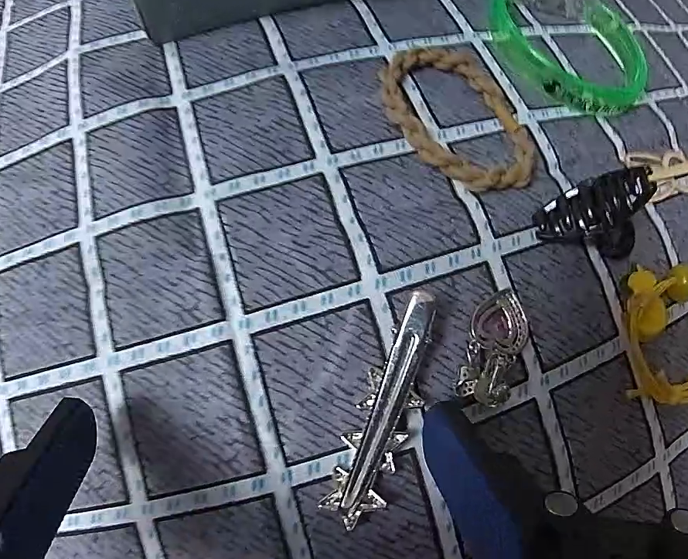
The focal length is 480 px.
**Question:** Relative to the camera, is the surface at (130,502) nearer than the surface at (579,135)?
**Answer:** yes

**Question:** Estimate the distance between the camera and the surface at (153,520). A rough figure will do.
**Answer:** I'd estimate 11 centimetres.

**Question:** Give me the range from the camera to the surface at (654,386). A rough figure will do.
**Answer:** Roughly 13 centimetres from the viewpoint.

**Question:** Which one's nearer, the surface at (408,202) or the surface at (105,506)?
**Answer:** Should be the surface at (105,506).

**Question:** How far does the camera sit from the surface at (190,136)? A rough figure will do.
**Answer:** 15 centimetres or so.

